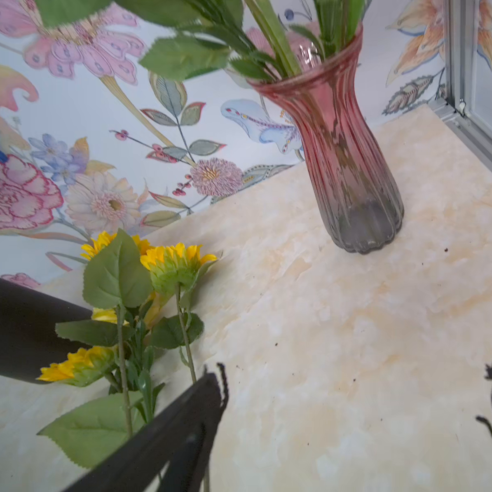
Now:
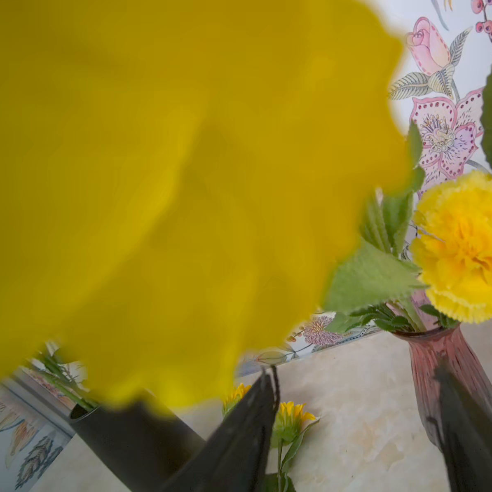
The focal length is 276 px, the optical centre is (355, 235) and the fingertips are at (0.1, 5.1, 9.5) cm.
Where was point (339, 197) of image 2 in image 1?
out of view
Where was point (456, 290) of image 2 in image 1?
out of view
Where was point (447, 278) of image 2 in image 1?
out of view
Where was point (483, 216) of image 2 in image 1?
out of view
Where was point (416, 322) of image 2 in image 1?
[287, 56]
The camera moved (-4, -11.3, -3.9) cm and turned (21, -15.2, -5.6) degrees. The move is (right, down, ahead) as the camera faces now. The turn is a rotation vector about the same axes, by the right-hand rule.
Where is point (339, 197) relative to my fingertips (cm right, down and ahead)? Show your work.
Match in image 1: out of view, so can't triangulate
Depth ≈ 5.8 cm
Right of the camera = (x - centre x) × depth / focal length = (339 - 355) × 5.8 / 276 = -0.3 cm
Down from the camera = (y - centre y) × depth / focal length = (197 - 235) × 5.8 / 276 = -0.8 cm
From the fingertips = (right, down, depth) - fingertips = (-0.3, -0.8, 5.8) - (0.1, 5.1, 9.5) = (-0.4, -5.9, -3.7) cm
Between the fingers? no
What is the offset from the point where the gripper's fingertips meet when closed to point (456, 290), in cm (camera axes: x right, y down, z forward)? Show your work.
Match in image 1: out of view, so can't triangulate
Depth ≈ 12.7 cm
Right of the camera ≈ 4.6 cm
Down from the camera ≈ 2.3 cm
From the fingertips = (right, down, depth) - fingertips = (4.6, 2.3, 12.7) - (0.1, 5.1, 9.5) = (4.5, -2.8, 3.2) cm
Between the fingers? no
